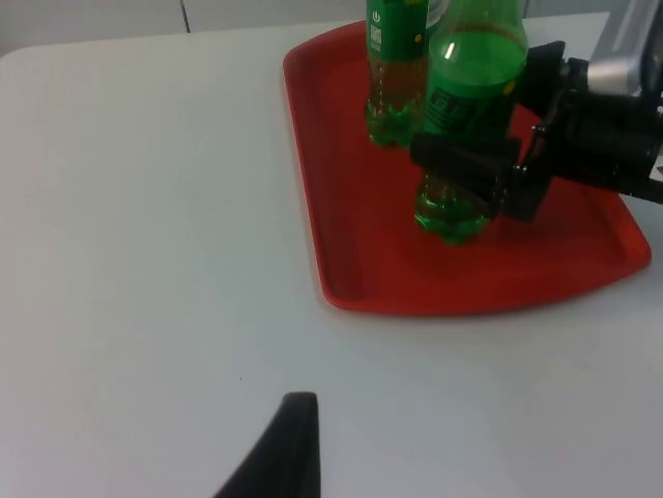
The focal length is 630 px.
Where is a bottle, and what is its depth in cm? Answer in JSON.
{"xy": [478, 49], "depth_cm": 38.9}
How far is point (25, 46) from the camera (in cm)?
71.4
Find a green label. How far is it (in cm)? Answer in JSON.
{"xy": [395, 21], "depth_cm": 48.6}
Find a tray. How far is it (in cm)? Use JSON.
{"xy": [380, 265], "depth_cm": 50.0}
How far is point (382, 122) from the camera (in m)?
0.570
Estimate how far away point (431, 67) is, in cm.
41.4
